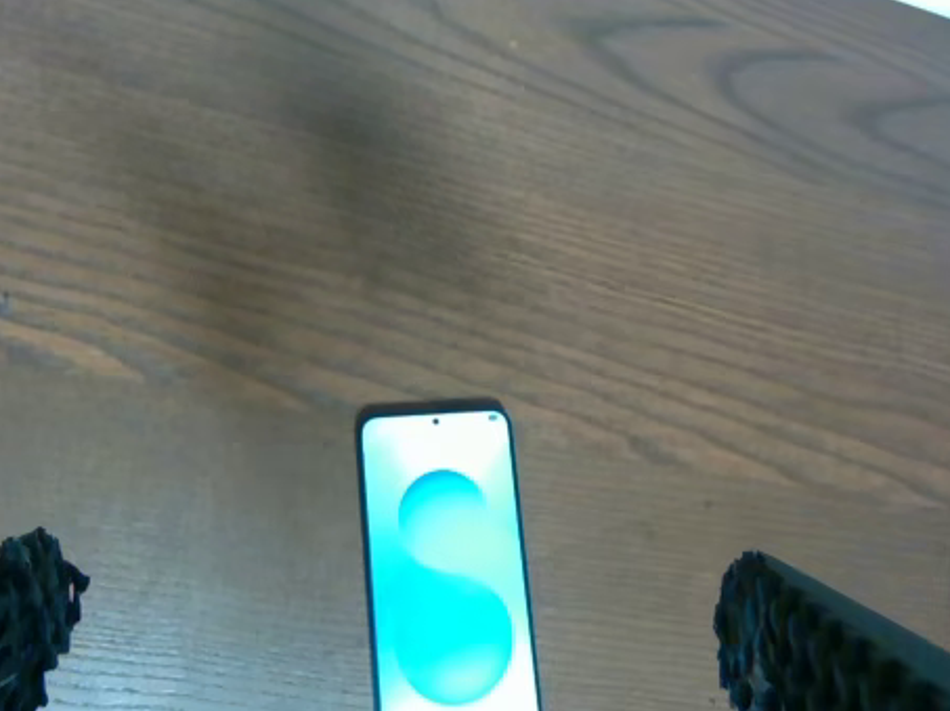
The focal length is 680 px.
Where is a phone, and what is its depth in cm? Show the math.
Pixel: (443, 537)
Opposite edges: (367, 571), (524, 561)
Apparent size = sqrt((524 - 367)**2 + (571 - 561)**2) = 157 px
Actual size ~ 7.4 cm
Depth = focal length * actual size / apparent size = 680 * 7.4 / 157 = 32.1 cm
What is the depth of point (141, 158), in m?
0.326
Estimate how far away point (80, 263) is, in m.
0.309
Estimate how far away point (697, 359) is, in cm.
37.5
